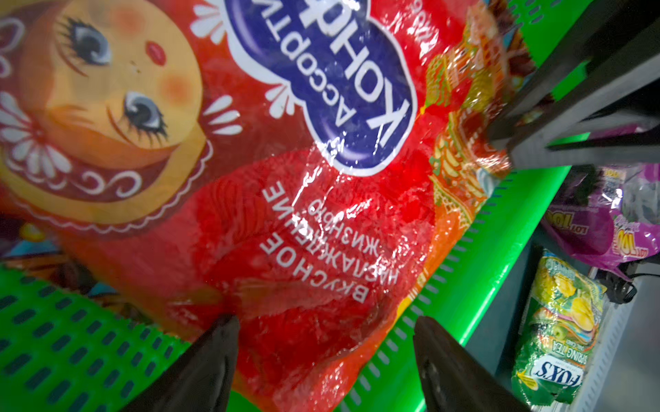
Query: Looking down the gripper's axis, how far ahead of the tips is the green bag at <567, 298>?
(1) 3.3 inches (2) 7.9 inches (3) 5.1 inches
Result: (3) 5.1 inches
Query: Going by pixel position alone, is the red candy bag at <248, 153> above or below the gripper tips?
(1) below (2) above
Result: (2) above
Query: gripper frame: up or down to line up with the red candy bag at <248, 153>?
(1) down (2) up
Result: (2) up
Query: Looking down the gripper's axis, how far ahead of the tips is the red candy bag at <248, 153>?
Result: 0.6 inches
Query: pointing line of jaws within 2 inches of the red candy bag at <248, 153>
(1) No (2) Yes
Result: (1) No
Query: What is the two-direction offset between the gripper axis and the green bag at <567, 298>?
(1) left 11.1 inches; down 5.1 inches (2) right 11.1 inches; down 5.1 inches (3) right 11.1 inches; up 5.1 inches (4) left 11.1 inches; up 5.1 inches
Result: (2) right 11.1 inches; down 5.1 inches
